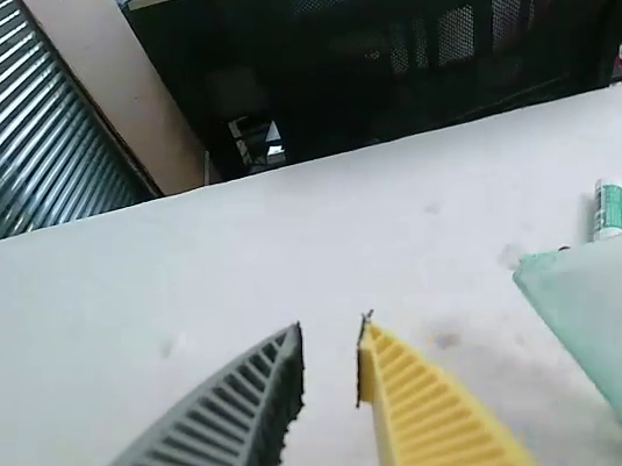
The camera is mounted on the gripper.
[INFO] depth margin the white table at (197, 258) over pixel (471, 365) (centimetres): 14
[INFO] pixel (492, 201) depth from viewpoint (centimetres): 40
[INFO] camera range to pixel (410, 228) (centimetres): 40
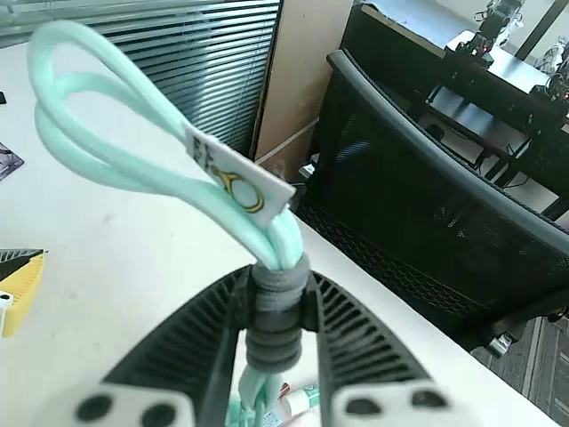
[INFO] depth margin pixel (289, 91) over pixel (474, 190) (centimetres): 78
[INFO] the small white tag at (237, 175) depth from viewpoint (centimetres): 11
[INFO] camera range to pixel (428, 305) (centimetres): 71
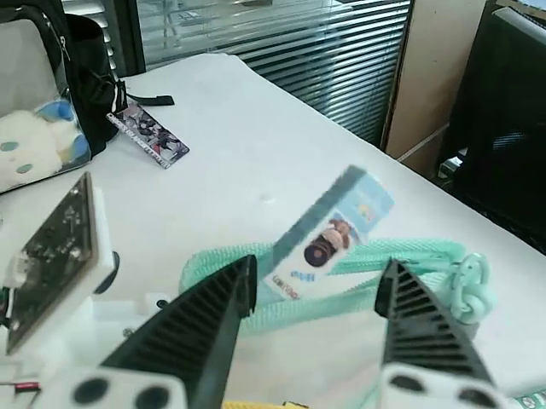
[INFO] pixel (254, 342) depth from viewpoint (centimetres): 34
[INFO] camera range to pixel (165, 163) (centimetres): 49
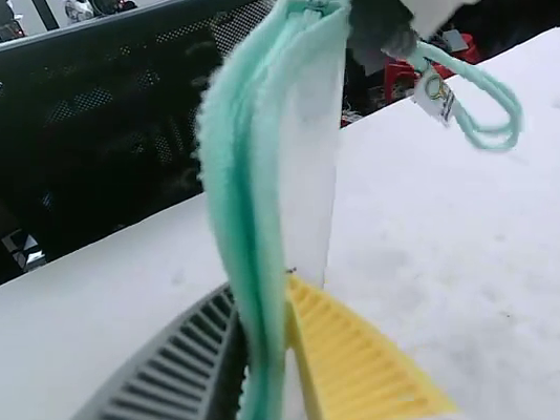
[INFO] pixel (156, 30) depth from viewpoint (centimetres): 48
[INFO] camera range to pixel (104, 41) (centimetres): 46
